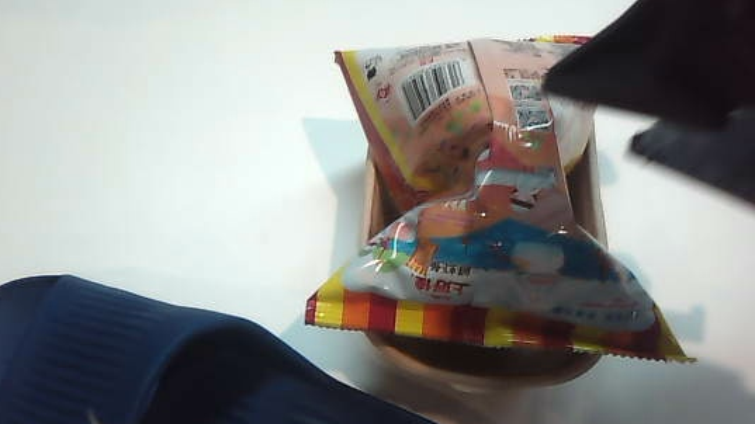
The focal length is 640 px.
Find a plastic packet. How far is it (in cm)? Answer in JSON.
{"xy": [488, 263], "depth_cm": 23.9}
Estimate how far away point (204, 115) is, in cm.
41.3
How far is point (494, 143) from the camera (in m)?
0.24
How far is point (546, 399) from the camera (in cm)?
31.1
